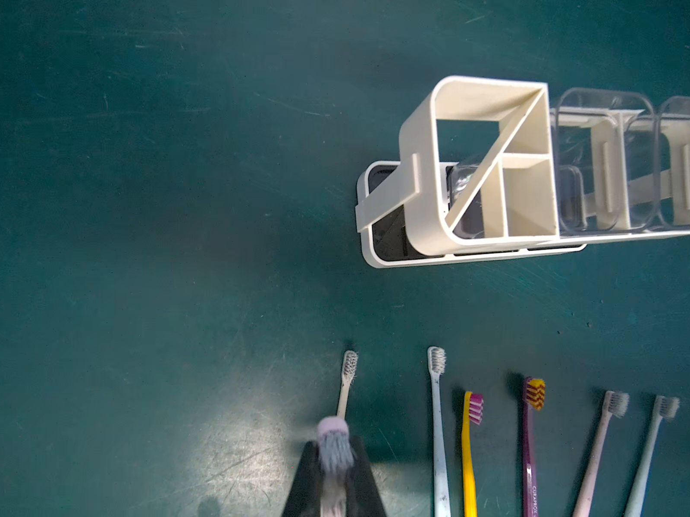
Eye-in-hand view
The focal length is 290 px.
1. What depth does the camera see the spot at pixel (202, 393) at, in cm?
20.6 cm
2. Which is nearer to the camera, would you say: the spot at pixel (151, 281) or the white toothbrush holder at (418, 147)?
the white toothbrush holder at (418, 147)
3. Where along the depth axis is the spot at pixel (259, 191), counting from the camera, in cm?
23.0 cm
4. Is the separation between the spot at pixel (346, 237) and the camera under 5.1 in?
no
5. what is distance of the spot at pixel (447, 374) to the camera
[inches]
10.3 in
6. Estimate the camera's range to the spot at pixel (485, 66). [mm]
300 mm
